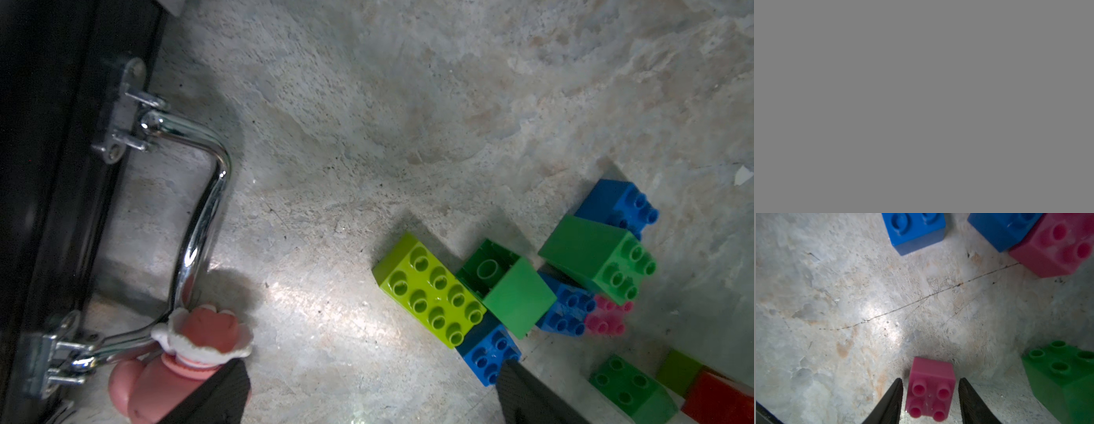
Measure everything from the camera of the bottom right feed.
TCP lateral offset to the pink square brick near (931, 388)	2 mm to the right.
